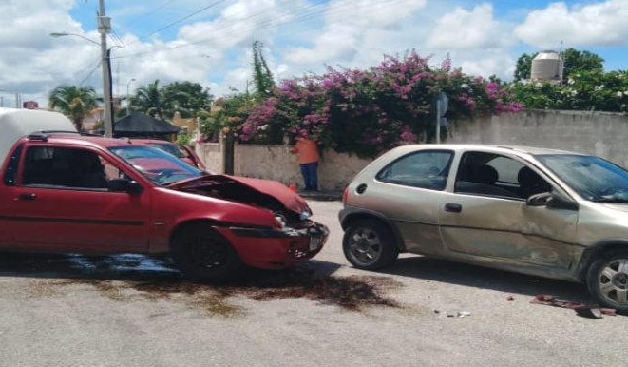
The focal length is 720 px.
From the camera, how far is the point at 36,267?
8.72 meters

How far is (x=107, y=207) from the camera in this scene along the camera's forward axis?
7.82 metres

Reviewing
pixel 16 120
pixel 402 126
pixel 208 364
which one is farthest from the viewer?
pixel 402 126

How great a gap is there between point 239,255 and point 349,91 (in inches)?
526

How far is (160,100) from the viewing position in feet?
177

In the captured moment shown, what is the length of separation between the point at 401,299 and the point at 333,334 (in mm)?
1450

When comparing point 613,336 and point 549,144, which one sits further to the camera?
point 549,144

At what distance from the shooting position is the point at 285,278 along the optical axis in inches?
315

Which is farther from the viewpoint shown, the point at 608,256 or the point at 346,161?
the point at 346,161

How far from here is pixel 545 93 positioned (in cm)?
2448

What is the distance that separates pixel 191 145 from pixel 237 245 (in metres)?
23.3

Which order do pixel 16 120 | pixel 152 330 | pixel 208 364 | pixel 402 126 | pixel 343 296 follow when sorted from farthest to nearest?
pixel 402 126 → pixel 16 120 → pixel 343 296 → pixel 152 330 → pixel 208 364

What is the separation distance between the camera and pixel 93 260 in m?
9.30

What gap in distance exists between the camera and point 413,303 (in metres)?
6.74

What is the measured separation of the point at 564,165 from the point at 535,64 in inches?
1192

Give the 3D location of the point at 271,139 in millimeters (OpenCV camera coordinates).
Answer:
(-1282, -1342, 22064)

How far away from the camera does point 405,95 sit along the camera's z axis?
2011 cm

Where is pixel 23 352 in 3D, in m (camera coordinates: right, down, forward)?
(-2.08, 1.22, 5.29)

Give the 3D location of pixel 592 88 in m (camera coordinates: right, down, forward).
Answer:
(9.47, -3.23, 23.84)

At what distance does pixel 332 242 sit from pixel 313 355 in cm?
572

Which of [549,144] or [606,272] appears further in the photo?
[549,144]

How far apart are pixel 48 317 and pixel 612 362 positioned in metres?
4.62

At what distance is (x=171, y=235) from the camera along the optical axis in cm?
768
